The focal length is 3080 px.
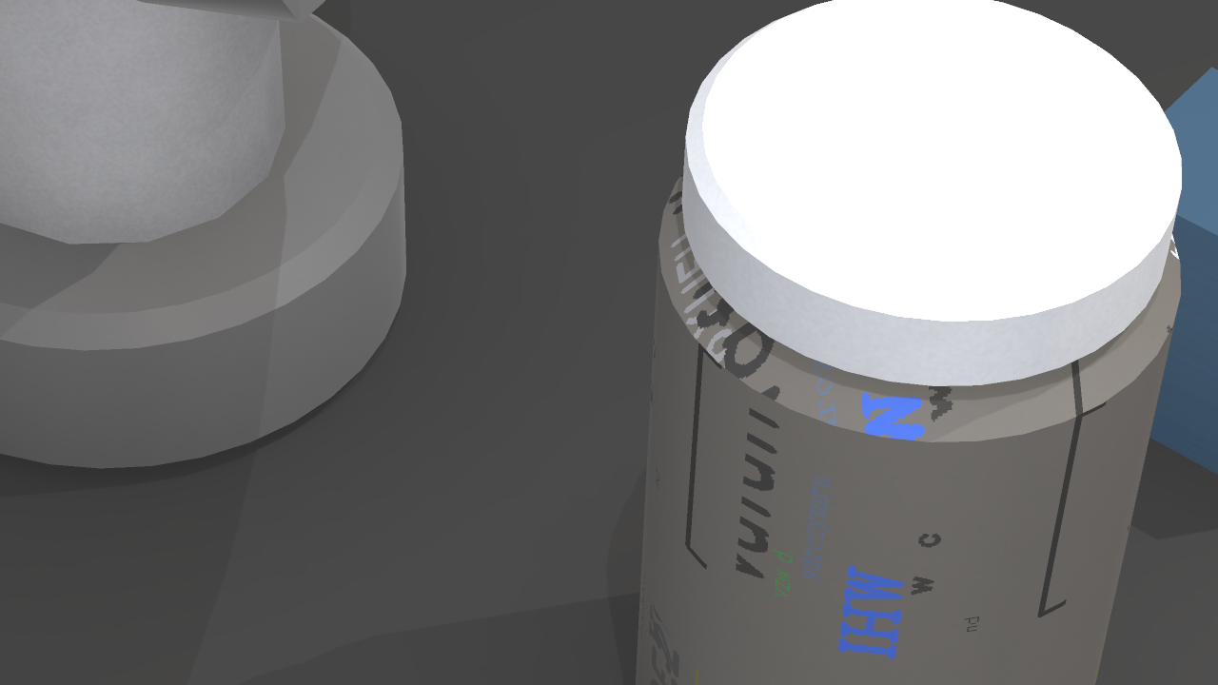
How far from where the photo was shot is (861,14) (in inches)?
15.83

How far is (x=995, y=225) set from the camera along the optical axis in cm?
37.4

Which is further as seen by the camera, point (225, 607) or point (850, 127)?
point (225, 607)

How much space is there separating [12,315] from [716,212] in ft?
0.489

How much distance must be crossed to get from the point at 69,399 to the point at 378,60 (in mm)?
119

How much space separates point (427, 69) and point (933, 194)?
0.709 feet

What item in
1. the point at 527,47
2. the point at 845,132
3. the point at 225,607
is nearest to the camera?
the point at 845,132

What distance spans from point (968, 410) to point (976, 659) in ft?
0.151

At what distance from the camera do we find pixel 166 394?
48.9 cm

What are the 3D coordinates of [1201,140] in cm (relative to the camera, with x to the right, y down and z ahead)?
(9.5, -3.3, 49.6)

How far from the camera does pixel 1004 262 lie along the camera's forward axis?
36.9cm

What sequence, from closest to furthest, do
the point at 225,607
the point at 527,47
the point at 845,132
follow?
the point at 845,132, the point at 225,607, the point at 527,47

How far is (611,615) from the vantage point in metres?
0.485

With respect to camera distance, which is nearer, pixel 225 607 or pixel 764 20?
pixel 225 607

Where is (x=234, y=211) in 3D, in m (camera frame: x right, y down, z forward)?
(-0.060, -0.021, 0.497)

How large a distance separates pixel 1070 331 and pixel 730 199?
0.145 ft

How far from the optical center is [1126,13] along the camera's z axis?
0.596m

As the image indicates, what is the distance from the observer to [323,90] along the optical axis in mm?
519

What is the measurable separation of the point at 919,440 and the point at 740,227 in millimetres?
34

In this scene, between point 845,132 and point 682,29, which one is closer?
point 845,132

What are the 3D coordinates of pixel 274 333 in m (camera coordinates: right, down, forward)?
(-0.053, -0.001, 0.491)

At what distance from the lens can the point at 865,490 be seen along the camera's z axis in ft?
1.257

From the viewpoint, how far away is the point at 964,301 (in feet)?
1.197
